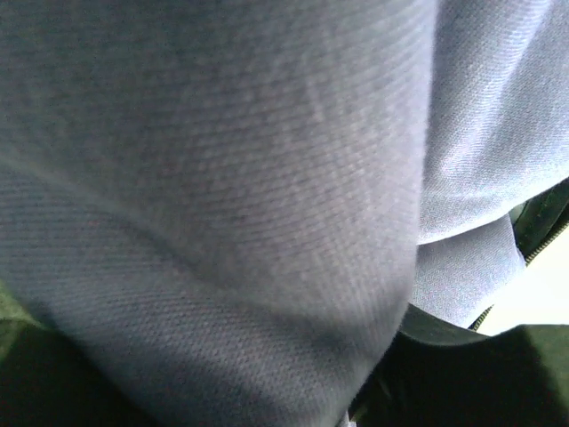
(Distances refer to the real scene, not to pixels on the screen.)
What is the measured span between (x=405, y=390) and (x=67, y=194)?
6.6 centimetres

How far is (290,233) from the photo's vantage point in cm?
5.7

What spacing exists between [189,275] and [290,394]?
0.090 feet

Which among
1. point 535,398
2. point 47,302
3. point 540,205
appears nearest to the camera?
point 535,398

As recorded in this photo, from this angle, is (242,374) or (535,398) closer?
(535,398)

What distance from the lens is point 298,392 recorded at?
2.43 inches

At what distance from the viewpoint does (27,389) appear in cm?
3.6

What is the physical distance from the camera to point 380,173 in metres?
0.06

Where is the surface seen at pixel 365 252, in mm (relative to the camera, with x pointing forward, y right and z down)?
(63, 15, 6)

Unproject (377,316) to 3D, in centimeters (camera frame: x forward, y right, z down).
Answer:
(6.8, 1.8, 1.9)

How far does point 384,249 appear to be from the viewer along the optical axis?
66 millimetres

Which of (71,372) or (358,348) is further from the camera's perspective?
(358,348)

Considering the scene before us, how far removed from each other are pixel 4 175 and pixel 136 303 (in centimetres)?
2.8

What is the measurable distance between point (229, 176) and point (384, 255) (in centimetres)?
3.3

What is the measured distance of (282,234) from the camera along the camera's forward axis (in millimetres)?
56

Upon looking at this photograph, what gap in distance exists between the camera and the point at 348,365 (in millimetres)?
67

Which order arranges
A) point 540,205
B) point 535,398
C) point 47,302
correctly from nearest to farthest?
point 535,398 → point 47,302 → point 540,205

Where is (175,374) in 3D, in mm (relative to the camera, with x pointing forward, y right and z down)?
(56, -18, 25)

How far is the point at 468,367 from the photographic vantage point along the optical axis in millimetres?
44

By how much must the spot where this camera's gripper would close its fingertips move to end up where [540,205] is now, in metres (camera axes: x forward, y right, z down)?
(0.020, 0.127, -0.025)

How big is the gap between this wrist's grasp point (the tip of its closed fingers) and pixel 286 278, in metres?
0.09

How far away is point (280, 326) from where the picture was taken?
2.47 inches

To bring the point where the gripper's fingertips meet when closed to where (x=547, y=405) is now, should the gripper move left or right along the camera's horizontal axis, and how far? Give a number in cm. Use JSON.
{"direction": "right", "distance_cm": 2.5}

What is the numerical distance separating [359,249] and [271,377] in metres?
0.03
